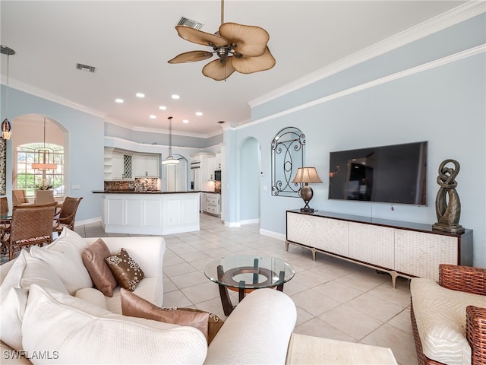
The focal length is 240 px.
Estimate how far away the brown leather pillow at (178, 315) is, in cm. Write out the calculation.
Edges: (120, 296), (218, 331)
Physical size ≈ 40.0 cm
Apparent size = √((218 - 120)² + (331 - 296)²) = 104 px
Depth = focal length · physical size / apparent size = 240 · 40.0 / 104 = 92.3 cm
